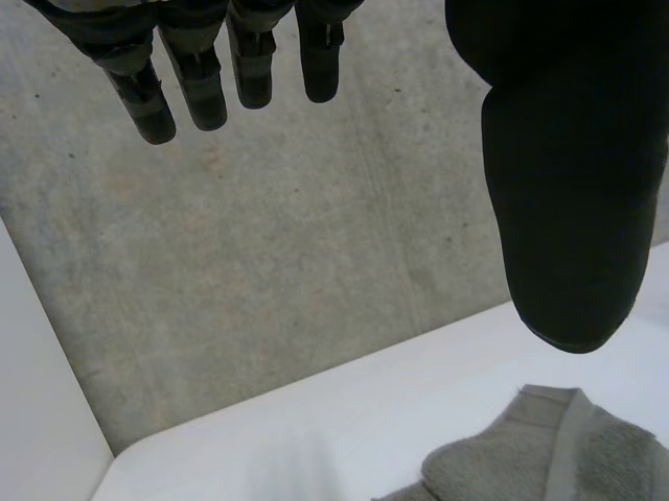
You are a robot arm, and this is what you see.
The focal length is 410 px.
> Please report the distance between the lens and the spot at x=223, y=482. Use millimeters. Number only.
510
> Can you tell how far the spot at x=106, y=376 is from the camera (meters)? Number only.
0.668
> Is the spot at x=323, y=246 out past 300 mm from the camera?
Yes.
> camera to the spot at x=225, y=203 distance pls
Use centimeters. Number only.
66.0
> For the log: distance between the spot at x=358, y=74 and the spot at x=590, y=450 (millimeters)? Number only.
594
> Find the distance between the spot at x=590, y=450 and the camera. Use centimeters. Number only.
37.4
